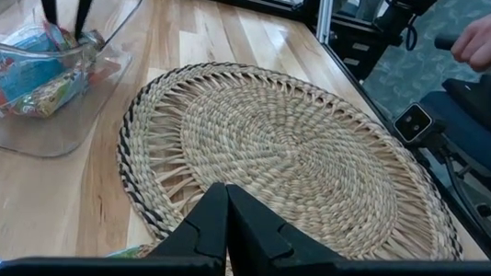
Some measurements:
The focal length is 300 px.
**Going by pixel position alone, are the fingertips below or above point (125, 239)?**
above

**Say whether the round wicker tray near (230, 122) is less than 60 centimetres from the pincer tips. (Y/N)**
Y

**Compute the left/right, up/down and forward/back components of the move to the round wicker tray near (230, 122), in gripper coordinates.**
right by 2.1 centimetres, down by 3.7 centimetres, forward by 24.4 centimetres

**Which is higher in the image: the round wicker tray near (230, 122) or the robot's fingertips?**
the round wicker tray near (230, 122)

